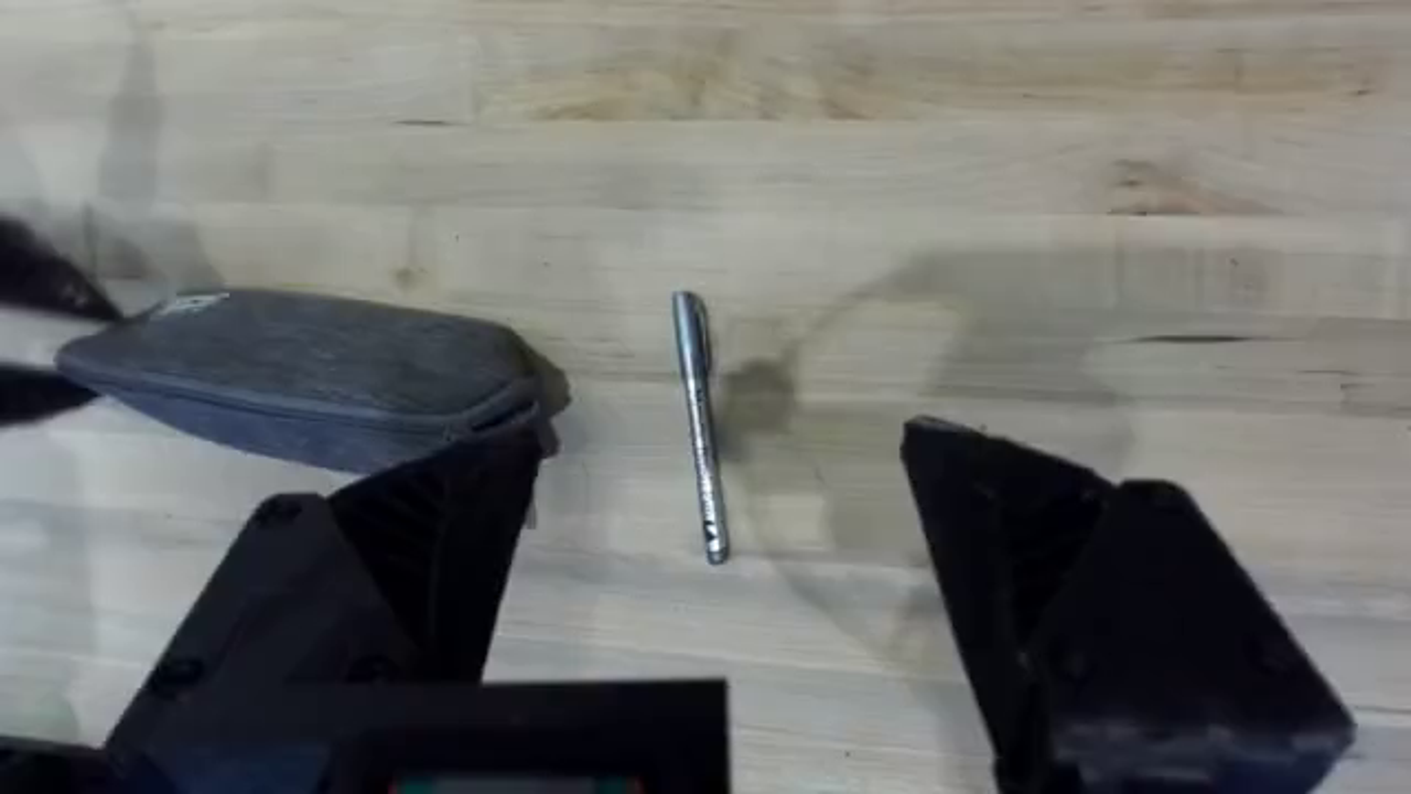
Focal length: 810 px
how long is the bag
around 8.8 inches
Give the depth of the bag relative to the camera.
around 14.4 inches
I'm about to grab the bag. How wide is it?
around 3.4 inches
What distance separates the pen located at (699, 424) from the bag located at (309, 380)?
around 7.3 inches
